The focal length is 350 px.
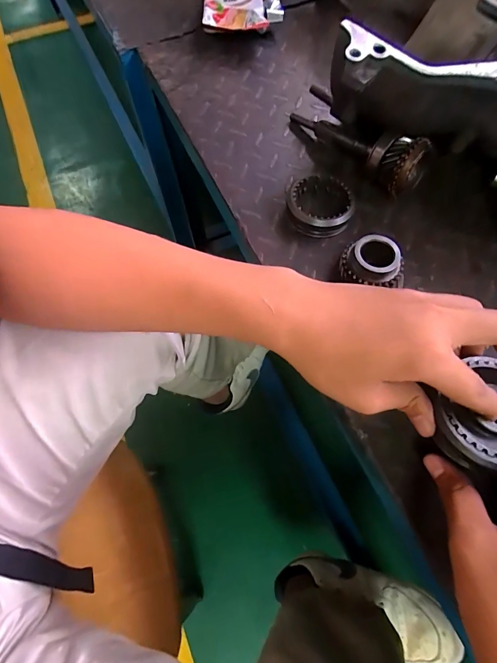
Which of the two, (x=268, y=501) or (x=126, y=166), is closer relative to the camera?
(x=268, y=501)

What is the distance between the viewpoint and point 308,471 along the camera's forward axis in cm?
86.9

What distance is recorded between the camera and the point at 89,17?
5.557 ft

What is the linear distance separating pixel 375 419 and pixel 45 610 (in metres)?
0.411

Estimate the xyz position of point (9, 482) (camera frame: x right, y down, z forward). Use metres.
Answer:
(-0.231, 0.146, 0.333)

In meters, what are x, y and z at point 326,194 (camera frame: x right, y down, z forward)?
(0.084, -0.147, 0.370)

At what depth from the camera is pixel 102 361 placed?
302 millimetres

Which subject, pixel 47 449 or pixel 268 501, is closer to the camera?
pixel 47 449

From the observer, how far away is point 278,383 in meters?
0.887

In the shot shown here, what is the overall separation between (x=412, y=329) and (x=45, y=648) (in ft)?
1.422

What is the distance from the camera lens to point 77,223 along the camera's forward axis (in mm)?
262

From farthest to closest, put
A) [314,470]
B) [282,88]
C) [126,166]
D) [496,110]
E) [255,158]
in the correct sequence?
[126,166] → [314,470] → [282,88] → [255,158] → [496,110]

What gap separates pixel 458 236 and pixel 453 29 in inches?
10.37

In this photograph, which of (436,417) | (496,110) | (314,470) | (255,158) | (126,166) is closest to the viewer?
(436,417)

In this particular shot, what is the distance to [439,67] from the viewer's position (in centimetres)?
27.4

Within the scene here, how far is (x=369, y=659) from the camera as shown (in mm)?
355

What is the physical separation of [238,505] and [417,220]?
0.788m

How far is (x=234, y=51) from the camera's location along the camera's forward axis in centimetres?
46.4

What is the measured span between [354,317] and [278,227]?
18.1 centimetres

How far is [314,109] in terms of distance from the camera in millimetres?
437

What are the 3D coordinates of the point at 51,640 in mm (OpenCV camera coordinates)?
(-192, 301, 336)

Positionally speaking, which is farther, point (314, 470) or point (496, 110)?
point (314, 470)

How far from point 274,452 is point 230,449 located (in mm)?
116
